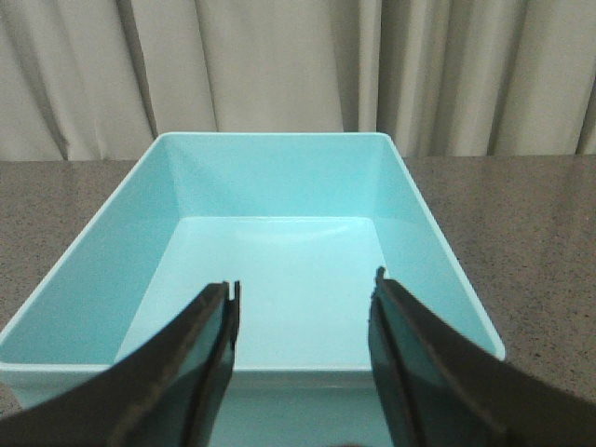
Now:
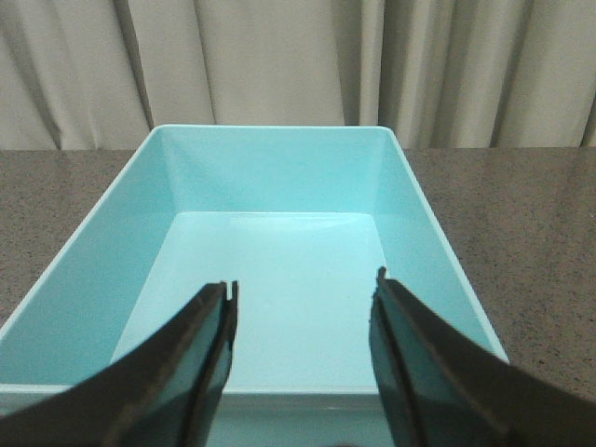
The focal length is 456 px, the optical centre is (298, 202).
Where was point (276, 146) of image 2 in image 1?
[277, 152]
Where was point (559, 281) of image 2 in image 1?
[555, 281]
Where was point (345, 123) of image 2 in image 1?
[344, 129]
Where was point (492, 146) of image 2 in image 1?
[489, 153]
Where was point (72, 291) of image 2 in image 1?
[81, 285]
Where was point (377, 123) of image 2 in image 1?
[376, 128]
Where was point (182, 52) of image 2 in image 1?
[186, 64]
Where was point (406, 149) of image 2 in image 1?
[405, 157]
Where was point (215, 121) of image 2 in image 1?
[217, 127]
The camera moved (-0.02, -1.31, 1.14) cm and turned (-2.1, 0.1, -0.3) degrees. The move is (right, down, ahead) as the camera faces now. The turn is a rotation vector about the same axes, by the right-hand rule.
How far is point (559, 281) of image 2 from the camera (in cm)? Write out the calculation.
Same point in image 1: (555, 281)
Lens distortion: small
With the camera's turn undone = (555, 281) rotated by (2.1, -0.1, 0.3) degrees = (552, 265)
Disparity in y = 265 - 281 = -16 px
Pixels from centre = 265 - 202 = 63 px
Depth = (focal length * move down - pixels from centre * move ahead) / disparity = (456 * (-1.31) - 63 * 1.14) / (-16) = (-597.36 - 71.82) / (-16) = -669.18 / (-16) = 41.8 cm
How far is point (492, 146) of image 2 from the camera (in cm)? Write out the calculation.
Same point in image 1: (489, 153)
Lens distortion: small
With the camera's turn undone = (489, 153) rotated by (2.1, -0.1, 0.3) degrees = (489, 137)
Disparity in y = 137 - 146 = -9 px, too small to triangulate
Depth by eye: about 70.4 cm
